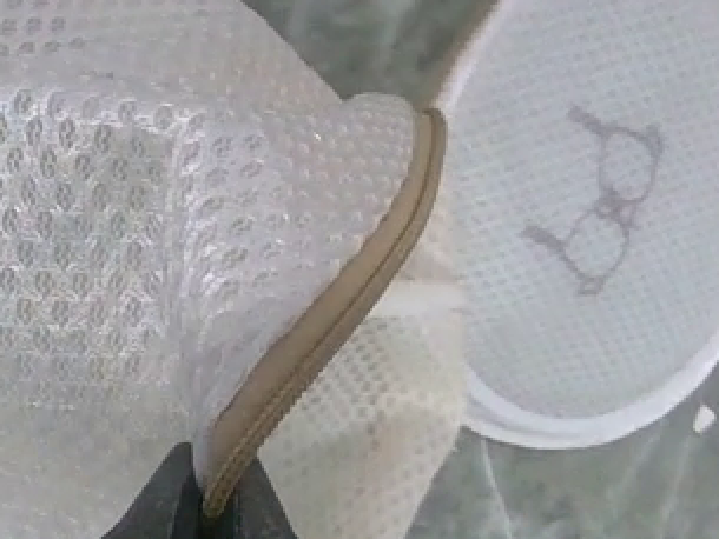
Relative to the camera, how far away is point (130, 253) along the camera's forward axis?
0.144m

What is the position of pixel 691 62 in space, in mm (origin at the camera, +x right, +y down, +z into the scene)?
(102, -64, 332)

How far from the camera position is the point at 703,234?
0.346m

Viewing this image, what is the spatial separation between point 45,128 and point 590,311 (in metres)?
0.225

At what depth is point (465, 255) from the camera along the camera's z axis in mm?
305

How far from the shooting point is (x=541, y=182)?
1.032 ft

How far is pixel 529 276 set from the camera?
0.318 m

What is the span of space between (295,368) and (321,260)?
0.017m

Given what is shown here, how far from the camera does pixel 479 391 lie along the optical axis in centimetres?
31.4

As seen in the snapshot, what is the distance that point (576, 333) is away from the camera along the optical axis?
13.00 inches

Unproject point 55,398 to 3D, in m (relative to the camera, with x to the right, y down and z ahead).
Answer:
(-0.047, 0.020, 0.152)

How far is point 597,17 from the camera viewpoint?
0.315 metres

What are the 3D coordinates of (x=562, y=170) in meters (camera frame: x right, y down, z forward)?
(0.060, -0.029, 0.318)

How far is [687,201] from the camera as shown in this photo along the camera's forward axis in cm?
34.1
